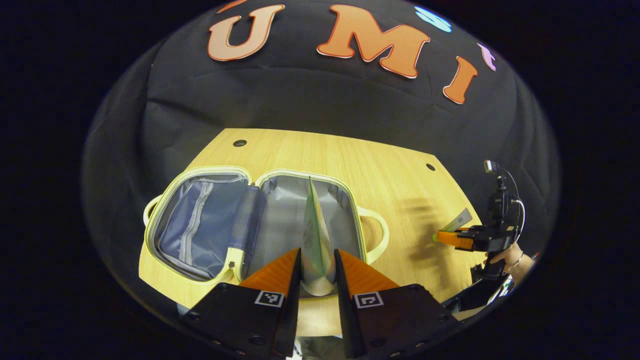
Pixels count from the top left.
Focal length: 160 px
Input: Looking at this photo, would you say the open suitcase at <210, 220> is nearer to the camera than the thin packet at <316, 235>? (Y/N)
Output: N.
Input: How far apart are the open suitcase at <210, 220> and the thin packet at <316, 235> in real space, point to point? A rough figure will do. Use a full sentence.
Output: The Euclidean distance from the open suitcase at <210, 220> to the thin packet at <316, 235> measures 27 cm.
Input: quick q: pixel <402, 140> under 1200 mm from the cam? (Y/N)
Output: Y.
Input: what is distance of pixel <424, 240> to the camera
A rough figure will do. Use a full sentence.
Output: The camera sees pixel <424, 240> at a depth of 34 cm.
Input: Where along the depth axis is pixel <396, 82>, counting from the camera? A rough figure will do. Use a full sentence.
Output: Pixel <396, 82> appears at a camera distance of 41 cm.
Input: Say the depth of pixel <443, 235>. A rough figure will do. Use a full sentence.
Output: The camera sees pixel <443, 235> at a depth of 26 cm.
